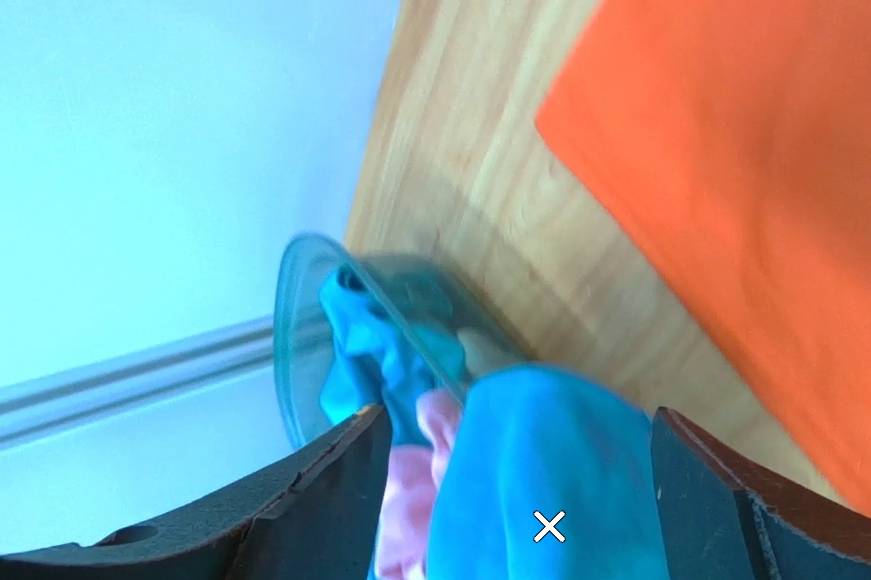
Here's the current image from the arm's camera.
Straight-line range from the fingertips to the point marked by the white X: 2 inches.
